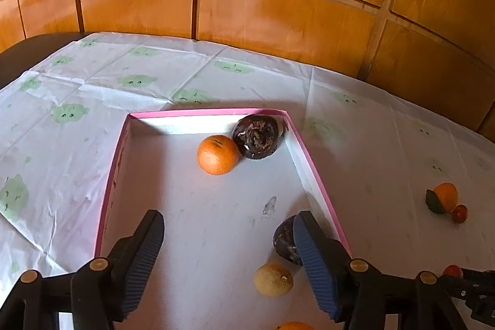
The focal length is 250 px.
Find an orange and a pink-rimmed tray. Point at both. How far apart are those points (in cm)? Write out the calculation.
Orange: pixel (219, 154), depth ≈ 23.1 cm
Pink-rimmed tray: pixel (199, 329), depth ≈ 14.5 cm
Gap in the image plane ≈ 12.3 cm
Depth gap = 23.1 - 14.5 = 8.6 cm
Distance = sqrt(gap in the image plane^2 + depth gap^2) = sqrt(12.3^2 + 8.6^2) = 15.0 cm
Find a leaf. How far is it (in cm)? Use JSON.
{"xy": [432, 201], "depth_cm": 23.8}
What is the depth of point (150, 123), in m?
0.277
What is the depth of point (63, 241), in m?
0.179
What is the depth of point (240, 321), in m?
0.152
